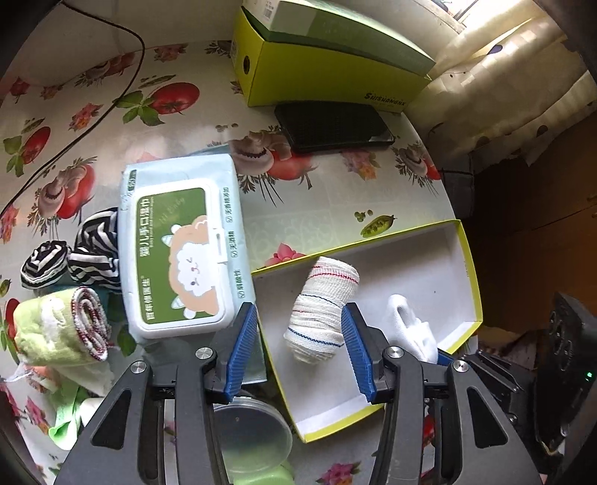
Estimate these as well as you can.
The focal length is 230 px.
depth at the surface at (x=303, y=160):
24 centimetres.
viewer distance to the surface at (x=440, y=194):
30 centimetres.
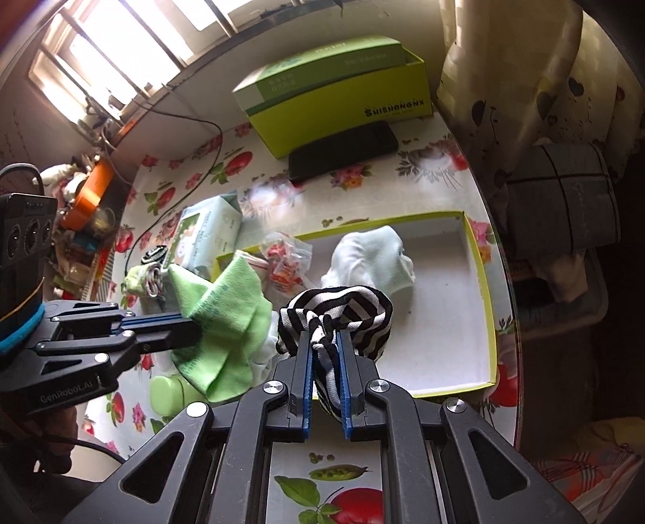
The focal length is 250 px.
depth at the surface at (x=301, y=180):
34 centimetres.
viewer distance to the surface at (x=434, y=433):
6 centimetres.
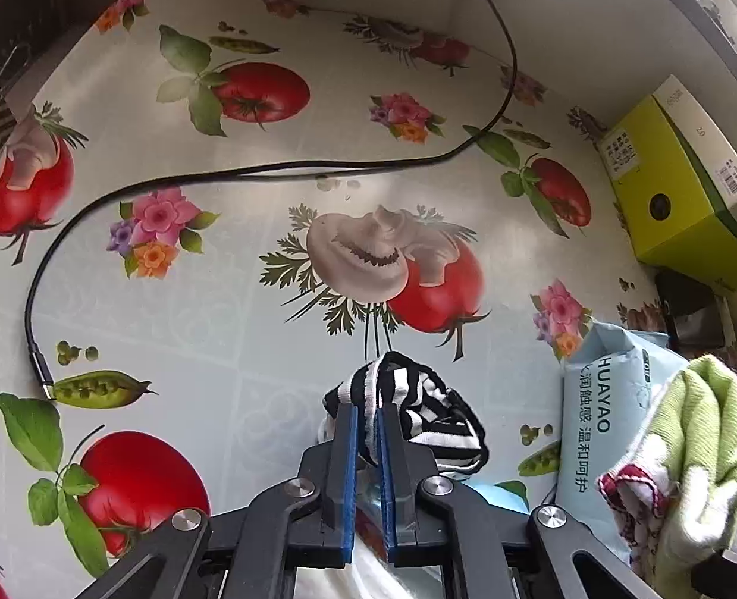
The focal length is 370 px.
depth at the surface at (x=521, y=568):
6 centimetres.
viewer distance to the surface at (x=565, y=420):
18 centimetres.
